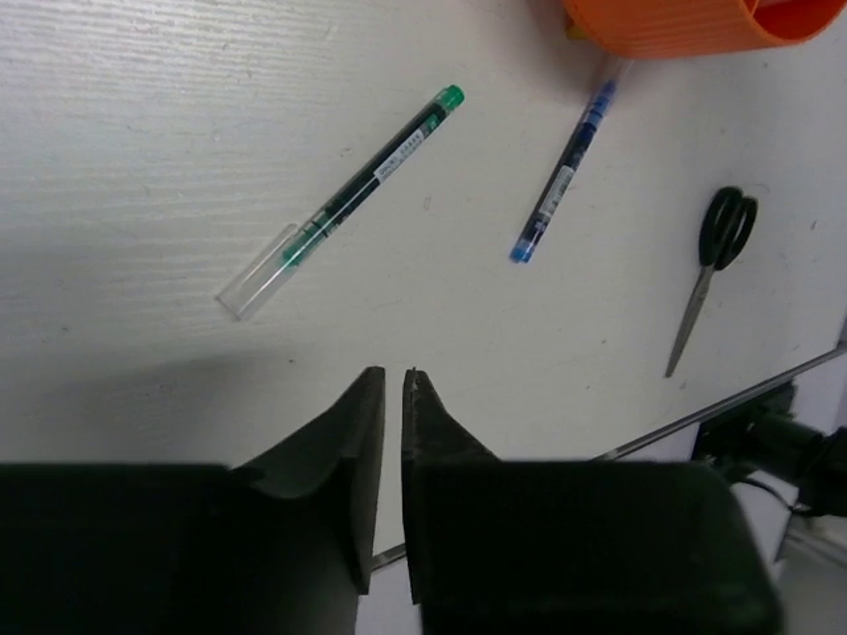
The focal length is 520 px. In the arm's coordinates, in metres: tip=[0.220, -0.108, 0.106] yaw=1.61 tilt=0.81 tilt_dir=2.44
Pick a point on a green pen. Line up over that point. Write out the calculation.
Green pen: pixel (278, 263)
Where the gripper would land: (275, 304)
Gap right in the image ≈ 0.003 m
Gap up in the image ≈ 0.018 m
Image right, in the arm's axes = (cos(yaw), sin(yaw)) = (cos(1.61), sin(1.61)) = (-0.039, 0.999)
Image up, in the arm's axes = (-sin(yaw), cos(yaw)) = (-0.999, -0.039)
Move = gap right * image right + gap up * image up = 0.003 * (-0.039, 0.999) + 0.018 * (-0.999, -0.039) = (-0.018, 0.002) m
Goal = tip + move = (0.220, -0.108) + (-0.018, 0.002) = (0.202, -0.106) m
Distance to move = sqrt((-0.018)^2 + 0.002^2) = 0.018 m
Already lined up (within 0.02 m)? 0.018 < 0.02, so yes
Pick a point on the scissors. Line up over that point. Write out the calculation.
Scissors: pixel (731, 214)
Where the gripper would land: (275, 304)
Gap right in the image ≈ 0.357 m
Gap up in the image ≈ 0.015 m
Image right, in the arm's axes = (cos(yaw), sin(yaw)) = (cos(1.61), sin(1.61)) = (-0.039, 0.999)
Image up, in the arm's axes = (-sin(yaw), cos(yaw)) = (-0.999, -0.039)
Move = gap right * image right + gap up * image up = 0.357 * (-0.039, 0.999) + 0.015 * (-0.999, -0.039) = (-0.029, 0.356) m
Goal = tip + move = (0.220, -0.108) + (-0.029, 0.356) = (0.191, 0.248) m
Distance to move = sqrt((-0.029)^2 + 0.356^2) = 0.357 m
Already lined up (within 0.02 m)? 0.357 >= 0.02, so no
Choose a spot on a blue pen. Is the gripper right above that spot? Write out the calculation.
Blue pen: pixel (534, 224)
Where the gripper would land: (275, 304)
Gap right in the image ≈ 0.148 m
Gap up in the image ≈ 0.023 m
Image right, in the arm's axes = (cos(yaw), sin(yaw)) = (cos(1.61), sin(1.61)) = (-0.039, 0.999)
Image up, in the arm's axes = (-sin(yaw), cos(yaw)) = (-0.999, -0.039)
Move = gap right * image right + gap up * image up = 0.148 * (-0.039, 0.999) + 0.023 * (-0.999, -0.039) = (-0.029, 0.147) m
Goal = tip + move = (0.220, -0.108) + (-0.029, 0.147) = (0.191, 0.039) m
Distance to move = sqrt((-0.029)^2 + 0.147^2) = 0.150 m
Lined up (within 0.02 m)? 0.150 >= 0.02, so no
